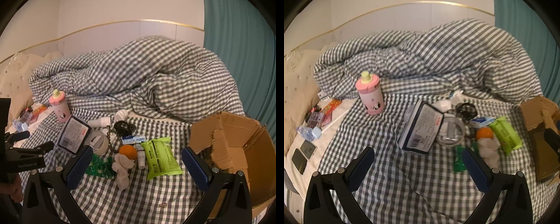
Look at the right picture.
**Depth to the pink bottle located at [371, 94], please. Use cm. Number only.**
31.2

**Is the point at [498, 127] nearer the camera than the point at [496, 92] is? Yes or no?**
Yes.

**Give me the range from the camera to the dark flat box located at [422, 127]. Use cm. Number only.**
22.9

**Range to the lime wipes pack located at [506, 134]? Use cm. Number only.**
24.0

